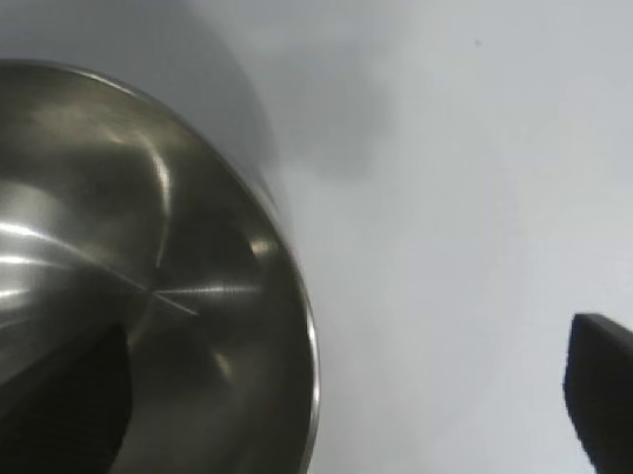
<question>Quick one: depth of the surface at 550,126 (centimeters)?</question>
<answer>Approximately 26.8 centimeters.</answer>
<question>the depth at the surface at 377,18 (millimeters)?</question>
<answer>Approximately 277 millimeters.</answer>
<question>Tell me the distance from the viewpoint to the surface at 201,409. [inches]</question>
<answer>Approximately 11.3 inches.</answer>
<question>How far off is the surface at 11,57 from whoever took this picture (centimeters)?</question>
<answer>Approximately 30.8 centimeters.</answer>
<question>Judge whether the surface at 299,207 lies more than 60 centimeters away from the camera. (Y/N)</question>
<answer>N.</answer>
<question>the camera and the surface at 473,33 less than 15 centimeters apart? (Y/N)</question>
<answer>N.</answer>
